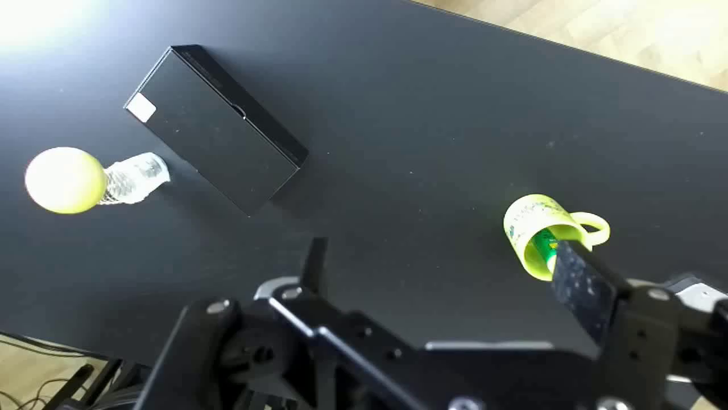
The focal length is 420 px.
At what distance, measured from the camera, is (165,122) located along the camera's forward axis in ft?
1.671

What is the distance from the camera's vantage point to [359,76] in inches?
21.63

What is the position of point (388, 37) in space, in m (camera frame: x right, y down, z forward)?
(0.028, -0.215, 0.528)

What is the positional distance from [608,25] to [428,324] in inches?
41.87

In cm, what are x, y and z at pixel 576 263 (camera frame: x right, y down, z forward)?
(7.2, 1.9, 14.2)

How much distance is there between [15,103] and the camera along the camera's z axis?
588 millimetres

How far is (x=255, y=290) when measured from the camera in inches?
27.18

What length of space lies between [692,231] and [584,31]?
2.722 feet

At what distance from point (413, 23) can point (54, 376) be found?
2.166 meters

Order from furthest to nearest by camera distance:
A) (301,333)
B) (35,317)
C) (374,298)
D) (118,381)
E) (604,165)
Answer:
(118,381) > (35,317) > (374,298) > (604,165) > (301,333)

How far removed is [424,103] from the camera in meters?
0.558

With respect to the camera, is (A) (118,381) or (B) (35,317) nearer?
(B) (35,317)

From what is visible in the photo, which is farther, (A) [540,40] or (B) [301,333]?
(A) [540,40]

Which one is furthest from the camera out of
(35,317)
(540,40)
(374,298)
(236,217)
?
(35,317)

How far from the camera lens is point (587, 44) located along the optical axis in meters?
1.227

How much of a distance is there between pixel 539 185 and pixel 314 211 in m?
0.328

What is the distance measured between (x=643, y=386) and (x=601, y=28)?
4.627 feet

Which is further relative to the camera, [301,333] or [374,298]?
[374,298]

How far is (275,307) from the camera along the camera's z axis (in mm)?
111

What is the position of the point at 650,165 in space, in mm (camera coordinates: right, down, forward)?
(391, -57, 574)

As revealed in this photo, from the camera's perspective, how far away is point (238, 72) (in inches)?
21.86

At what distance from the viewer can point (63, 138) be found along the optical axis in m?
0.605

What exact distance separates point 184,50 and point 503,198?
462 millimetres
